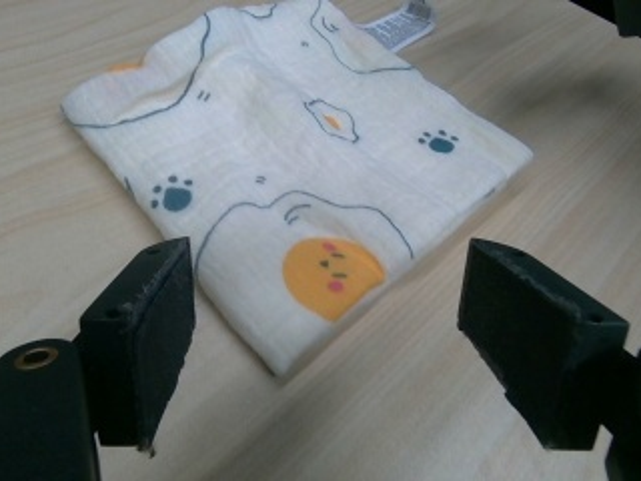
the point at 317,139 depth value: 18cm
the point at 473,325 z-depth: 10cm
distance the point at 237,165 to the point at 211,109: 3cm
